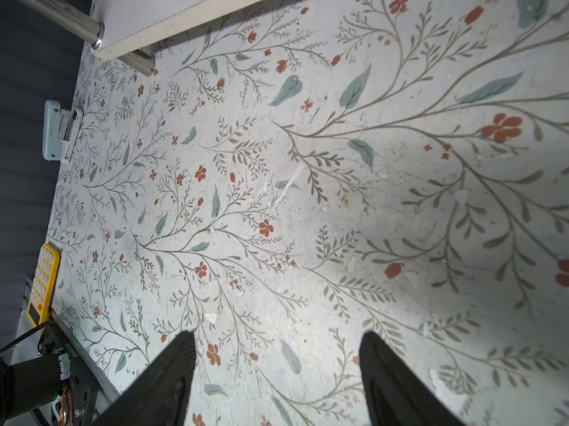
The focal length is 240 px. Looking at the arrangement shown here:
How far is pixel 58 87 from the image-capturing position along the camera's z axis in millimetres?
529

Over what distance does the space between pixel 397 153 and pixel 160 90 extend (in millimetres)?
312

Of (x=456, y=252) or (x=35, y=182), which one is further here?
(x=35, y=182)

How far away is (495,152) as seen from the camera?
133mm

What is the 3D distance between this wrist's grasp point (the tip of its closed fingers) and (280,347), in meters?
0.106

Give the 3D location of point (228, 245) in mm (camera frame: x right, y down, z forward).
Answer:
(-54, 29, 228)

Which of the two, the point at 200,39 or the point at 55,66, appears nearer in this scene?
the point at 200,39

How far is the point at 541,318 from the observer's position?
0.119 metres

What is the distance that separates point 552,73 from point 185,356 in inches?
8.26

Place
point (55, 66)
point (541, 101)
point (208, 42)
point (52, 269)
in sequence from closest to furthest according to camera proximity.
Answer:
point (541, 101), point (208, 42), point (52, 269), point (55, 66)

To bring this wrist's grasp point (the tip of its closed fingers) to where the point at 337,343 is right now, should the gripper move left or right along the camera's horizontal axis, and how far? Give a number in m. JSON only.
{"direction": "right", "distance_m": 0.040}

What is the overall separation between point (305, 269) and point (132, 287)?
248 mm

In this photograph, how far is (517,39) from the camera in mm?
132

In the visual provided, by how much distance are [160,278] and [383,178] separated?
258mm

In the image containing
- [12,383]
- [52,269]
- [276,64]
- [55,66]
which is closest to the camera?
[276,64]

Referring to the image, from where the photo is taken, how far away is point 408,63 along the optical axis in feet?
0.523

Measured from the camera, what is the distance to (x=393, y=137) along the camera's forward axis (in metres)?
0.160

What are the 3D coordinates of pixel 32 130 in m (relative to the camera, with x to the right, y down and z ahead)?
(-0.556, -0.170, 0.506)

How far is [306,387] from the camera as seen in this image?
175 millimetres

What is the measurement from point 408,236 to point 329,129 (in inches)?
3.61

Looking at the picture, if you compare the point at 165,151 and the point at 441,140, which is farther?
the point at 165,151

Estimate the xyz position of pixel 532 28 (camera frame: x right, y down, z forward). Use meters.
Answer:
(0.132, -0.092, 0.129)

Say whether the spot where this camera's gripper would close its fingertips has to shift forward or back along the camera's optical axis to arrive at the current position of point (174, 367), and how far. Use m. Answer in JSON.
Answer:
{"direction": "back", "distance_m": 0.019}

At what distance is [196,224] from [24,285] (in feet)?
1.984

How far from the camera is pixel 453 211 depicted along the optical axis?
140 mm

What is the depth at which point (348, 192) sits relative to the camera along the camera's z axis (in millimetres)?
173

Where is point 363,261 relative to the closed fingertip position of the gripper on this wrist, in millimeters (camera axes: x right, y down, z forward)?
(57, -18, 68)
